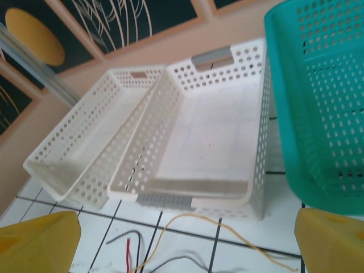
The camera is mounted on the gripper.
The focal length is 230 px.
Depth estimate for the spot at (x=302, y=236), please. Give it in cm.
8.8
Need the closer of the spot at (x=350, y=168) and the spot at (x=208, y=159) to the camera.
spot at (x=350, y=168)
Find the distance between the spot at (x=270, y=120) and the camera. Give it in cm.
36.0
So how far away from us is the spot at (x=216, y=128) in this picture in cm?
40.6
